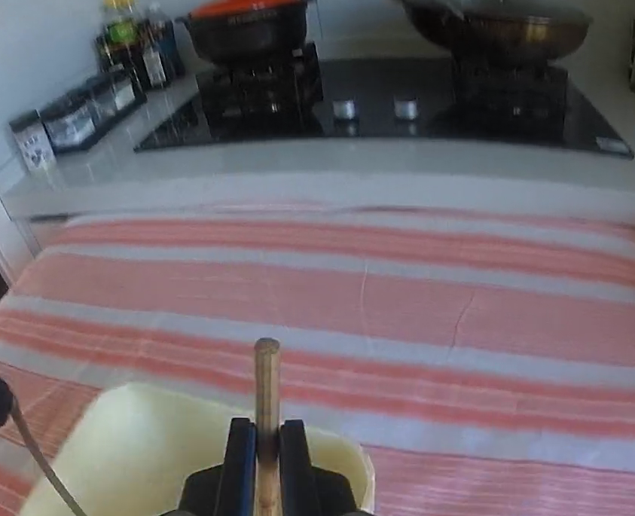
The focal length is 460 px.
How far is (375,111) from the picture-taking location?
0.67m

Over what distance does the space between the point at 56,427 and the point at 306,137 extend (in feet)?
1.57

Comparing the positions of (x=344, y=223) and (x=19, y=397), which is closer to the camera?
(x=19, y=397)

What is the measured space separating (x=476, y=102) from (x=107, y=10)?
83.2 cm

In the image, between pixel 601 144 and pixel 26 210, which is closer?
pixel 601 144

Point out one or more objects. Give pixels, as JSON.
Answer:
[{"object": "single wooden chopstick", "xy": [267, 390]}]

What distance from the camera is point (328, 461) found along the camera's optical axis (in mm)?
201

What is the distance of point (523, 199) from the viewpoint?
20.15 inches

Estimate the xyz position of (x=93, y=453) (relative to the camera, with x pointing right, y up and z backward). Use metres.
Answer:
(-0.123, -0.107, -0.218)

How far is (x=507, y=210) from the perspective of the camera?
0.52 m

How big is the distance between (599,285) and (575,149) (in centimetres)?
22.1

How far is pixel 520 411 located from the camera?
328 millimetres

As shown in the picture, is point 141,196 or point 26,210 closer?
point 141,196

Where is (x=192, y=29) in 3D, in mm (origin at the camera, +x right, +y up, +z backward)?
(-204, 403, -717)

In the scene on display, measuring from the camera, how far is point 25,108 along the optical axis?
28.12 inches

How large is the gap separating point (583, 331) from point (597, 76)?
0.75m

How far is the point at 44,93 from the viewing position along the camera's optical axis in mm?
759

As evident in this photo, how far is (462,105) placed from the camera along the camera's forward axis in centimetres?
67.5
